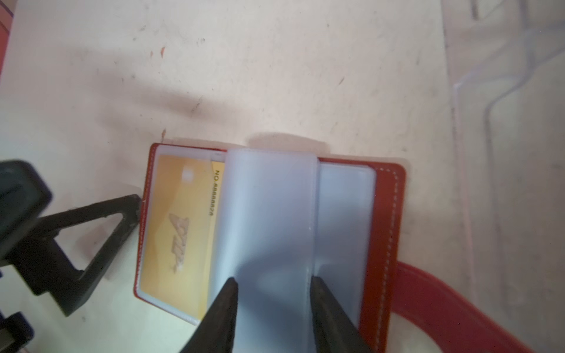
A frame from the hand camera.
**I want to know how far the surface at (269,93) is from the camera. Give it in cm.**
It's 11.8 centimetres away.

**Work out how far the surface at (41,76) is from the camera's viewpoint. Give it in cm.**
The camera is 22.6 centimetres from the surface at (41,76).

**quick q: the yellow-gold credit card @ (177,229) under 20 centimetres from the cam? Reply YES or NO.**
YES.

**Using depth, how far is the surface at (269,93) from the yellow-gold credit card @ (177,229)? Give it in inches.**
Estimated: 3.7 inches.

